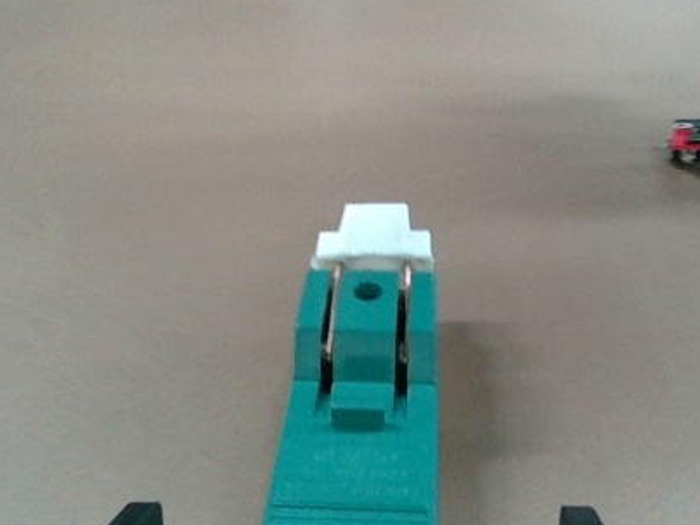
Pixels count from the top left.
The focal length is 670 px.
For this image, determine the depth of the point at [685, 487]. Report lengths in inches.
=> 7.5 in
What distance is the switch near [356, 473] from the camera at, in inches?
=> 6.6 in
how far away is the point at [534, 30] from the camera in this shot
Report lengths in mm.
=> 504 mm
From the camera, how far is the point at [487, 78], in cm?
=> 43.4 cm
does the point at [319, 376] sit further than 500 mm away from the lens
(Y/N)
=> N
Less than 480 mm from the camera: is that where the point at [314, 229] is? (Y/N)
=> Y
